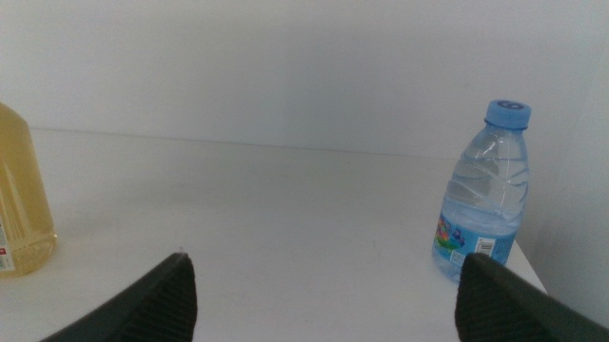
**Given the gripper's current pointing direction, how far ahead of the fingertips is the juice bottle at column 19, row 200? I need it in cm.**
22.3 cm.

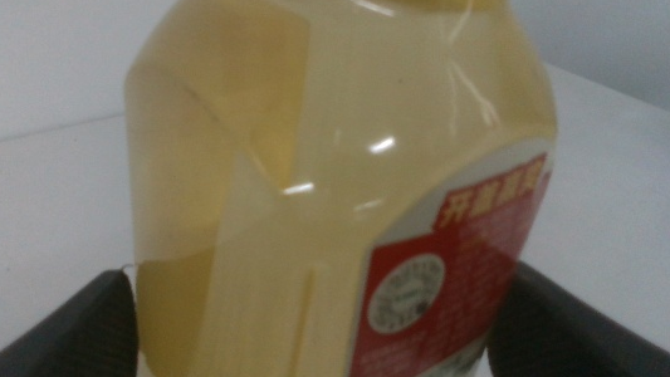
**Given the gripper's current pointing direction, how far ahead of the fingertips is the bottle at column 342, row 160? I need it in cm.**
19.2 cm.

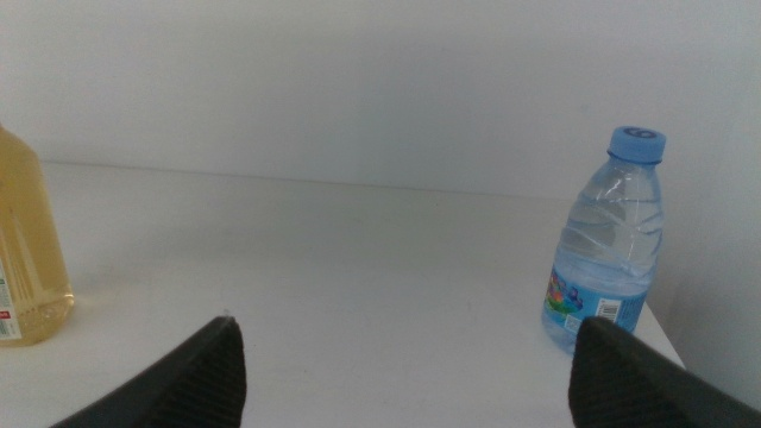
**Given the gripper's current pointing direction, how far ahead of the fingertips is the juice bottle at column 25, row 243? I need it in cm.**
22.4 cm.

